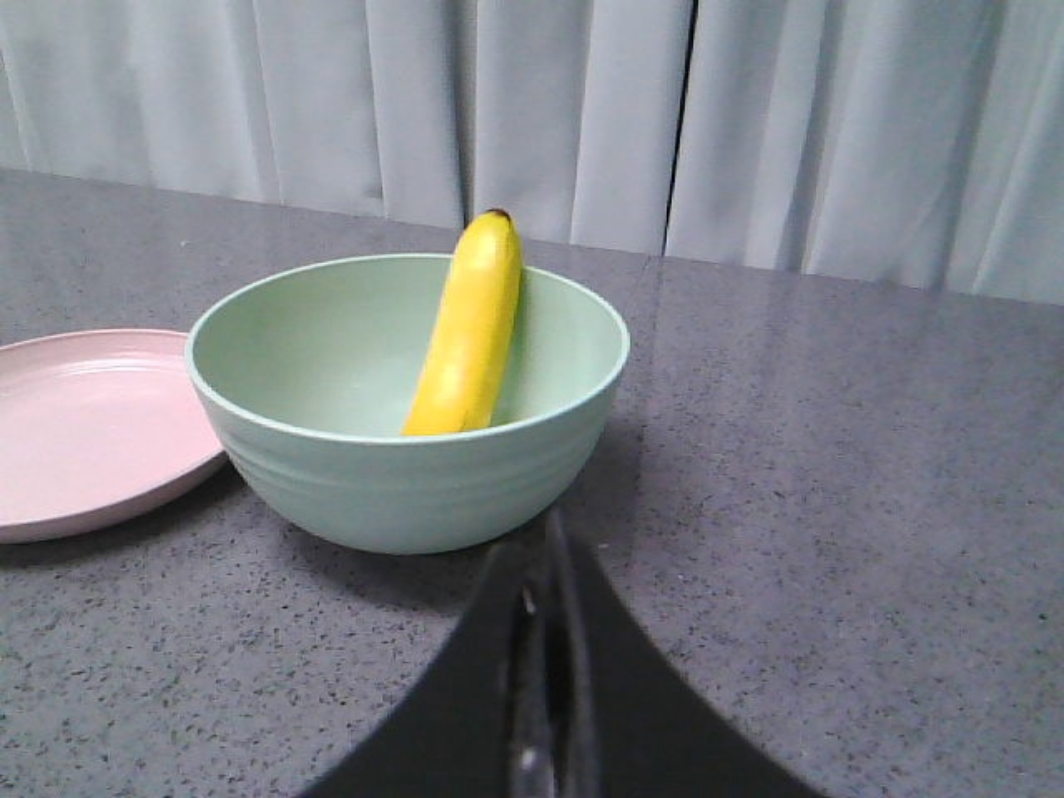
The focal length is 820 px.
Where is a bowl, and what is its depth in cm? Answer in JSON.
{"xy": [305, 361], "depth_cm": 44.3}
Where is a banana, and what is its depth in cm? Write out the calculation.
Position in the image: (459, 383)
Opposite edges: (438, 318), (510, 339)
Size in the image = sqrt((510 - 438)^2 + (339 - 318)^2) = 75 px
Physical size: about 3.9 cm
Distance = focal length * physical size / size in the image = 820 * 3.9 / 75 = 42.6 cm
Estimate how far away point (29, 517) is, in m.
0.39
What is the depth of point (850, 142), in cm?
68.1
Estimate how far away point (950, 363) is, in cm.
59.1
